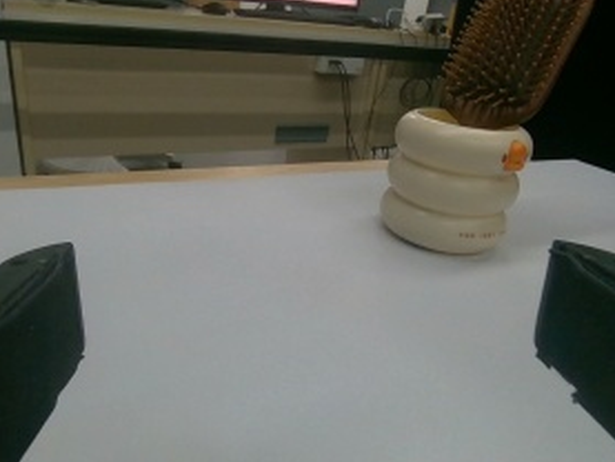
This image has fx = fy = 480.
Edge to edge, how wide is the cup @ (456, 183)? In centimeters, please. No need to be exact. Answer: 10 centimeters.
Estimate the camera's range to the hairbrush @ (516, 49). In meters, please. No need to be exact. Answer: 0.37 meters.
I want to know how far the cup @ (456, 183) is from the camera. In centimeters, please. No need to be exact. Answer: 36 centimeters.
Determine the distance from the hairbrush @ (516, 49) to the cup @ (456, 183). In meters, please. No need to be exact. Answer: 0.11 meters.
